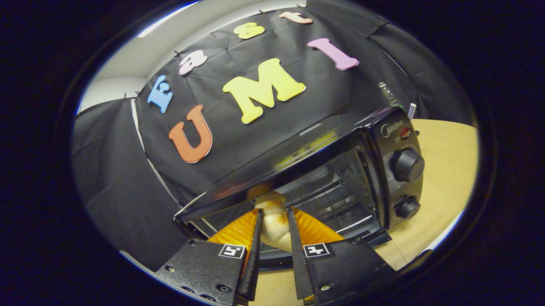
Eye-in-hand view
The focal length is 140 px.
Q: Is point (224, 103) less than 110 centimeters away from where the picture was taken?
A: Yes
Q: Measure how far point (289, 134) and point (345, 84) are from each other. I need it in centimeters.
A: Looks like 40.1 centimeters.
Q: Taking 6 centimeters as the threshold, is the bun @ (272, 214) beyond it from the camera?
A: Yes
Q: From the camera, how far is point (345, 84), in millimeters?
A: Roughly 505 millimeters from the viewpoint.
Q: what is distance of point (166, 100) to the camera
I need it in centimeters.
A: That's 63.8 centimeters.
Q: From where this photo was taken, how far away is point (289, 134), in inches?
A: Looks like 23.5 inches.
